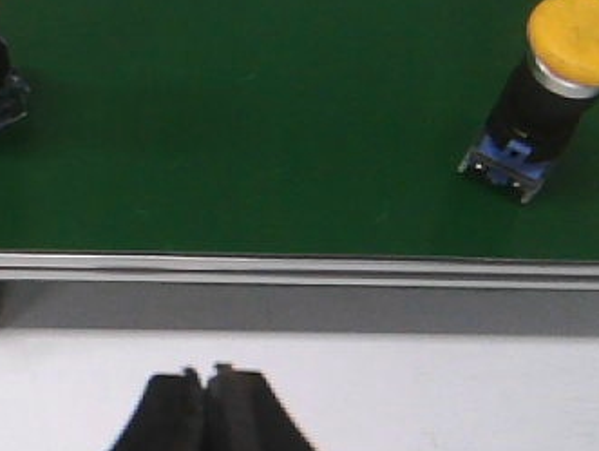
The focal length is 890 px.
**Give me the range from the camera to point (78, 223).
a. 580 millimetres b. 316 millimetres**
b

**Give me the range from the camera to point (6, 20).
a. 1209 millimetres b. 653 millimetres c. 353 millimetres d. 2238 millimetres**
c

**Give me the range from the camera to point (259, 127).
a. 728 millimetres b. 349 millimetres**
b

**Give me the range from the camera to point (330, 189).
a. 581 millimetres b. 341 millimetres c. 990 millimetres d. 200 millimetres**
b

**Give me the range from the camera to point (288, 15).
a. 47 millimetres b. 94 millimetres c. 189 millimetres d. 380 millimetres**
d

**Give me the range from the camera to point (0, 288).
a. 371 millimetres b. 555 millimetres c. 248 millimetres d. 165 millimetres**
a

